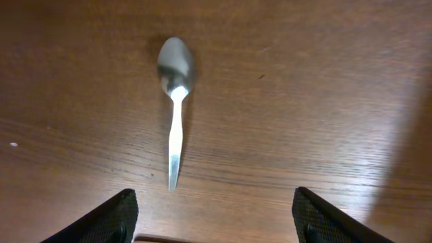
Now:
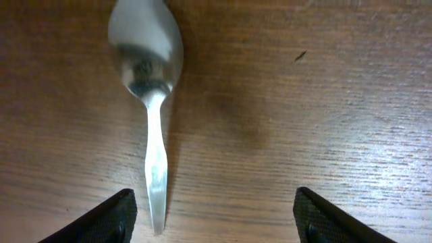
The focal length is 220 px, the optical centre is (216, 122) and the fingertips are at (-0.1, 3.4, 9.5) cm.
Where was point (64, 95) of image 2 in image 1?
[122, 94]
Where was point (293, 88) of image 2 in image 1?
[257, 95]
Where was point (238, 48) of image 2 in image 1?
[226, 71]
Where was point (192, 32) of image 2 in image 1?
[200, 62]
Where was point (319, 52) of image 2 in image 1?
[271, 75]
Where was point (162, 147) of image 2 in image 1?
[180, 128]
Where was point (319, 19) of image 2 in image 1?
[270, 58]
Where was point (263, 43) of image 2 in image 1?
[240, 69]
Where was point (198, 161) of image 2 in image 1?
[200, 138]
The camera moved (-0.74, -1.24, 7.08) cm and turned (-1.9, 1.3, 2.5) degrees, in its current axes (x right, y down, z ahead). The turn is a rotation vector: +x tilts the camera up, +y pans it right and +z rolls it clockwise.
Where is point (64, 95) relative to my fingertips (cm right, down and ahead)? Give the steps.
Match in image 1: (122, 94)
Lens distortion: small
Corrected for the turn = (122, 94) rotated by (1.9, -1.3, -2.5) degrees = (114, 91)
Parallax in x = 114 - 64 = 50 px
Pixels from centre = 114 - 216 = -102 px
Depth = (focal length · move right - pixels from centre · move ahead) / parallax = (220 · (-0.74) - (-102) · 7.08) / 50 = (-162.8 - (-722.16)) / 50 = 559.36 / 50 = 11.2 cm
Right of the camera = (x - centre x) · depth / focal length = (64 - 216) · 11.2 / 220 = -7.7 cm
Down from the camera = (y - centre y) · depth / focal length = (95 - 122) · 11.2 / 220 = -1.4 cm
Offset = (right, down, depth) - fingertips = (-7.7, -1.4, 11.2) - (-0.1, 3.4, 9.5) = (-7.6, -4.8, 1.7) cm
If I closed now, would that point be between the fingertips? no
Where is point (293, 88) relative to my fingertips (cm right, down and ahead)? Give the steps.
Match in image 1: (257, 95)
Lens distortion: small
Corrected for the turn = (257, 95) rotated by (1.9, -1.3, -2.5) degrees = (251, 86)
Parallax in x = 251 - 293 = -42 px
Pixels from centre = 251 - 216 = 35 px
Depth = (focal length · move right - pixels from centre · move ahead) / parallax = (220 · (-0.74) - 35 · 7.08) / (-42) = (-162.8 - 247.8) / (-42) = -410.6 / (-42) = 9.8 cm
Right of the camera = (x - centre x) · depth / focal length = (293 - 216) · 9.8 / 220 = 3.4 cm
Down from the camera = (y - centre y) · depth / focal length = (88 - 122) · 9.8 / 220 = -1.5 cm
Offset = (right, down, depth) - fingertips = (3.4, -1.5, 9.8) - (-0.1, 3.4, 9.5) = (3.5, -4.9, 0.3) cm
If I closed now, would that point be between the fingertips? no
